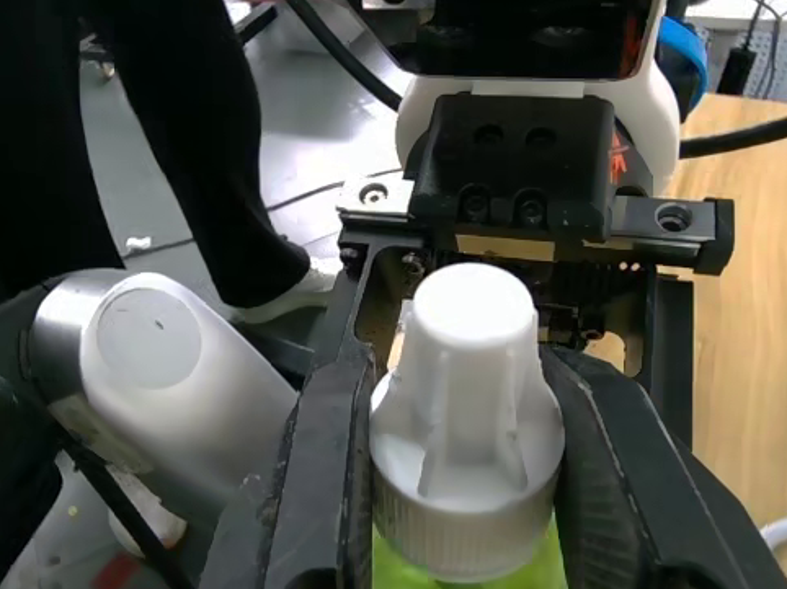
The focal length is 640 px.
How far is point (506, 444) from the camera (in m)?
0.08
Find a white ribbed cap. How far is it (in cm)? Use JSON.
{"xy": [464, 434], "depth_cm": 7.7}
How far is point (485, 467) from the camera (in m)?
0.08
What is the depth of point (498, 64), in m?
0.12
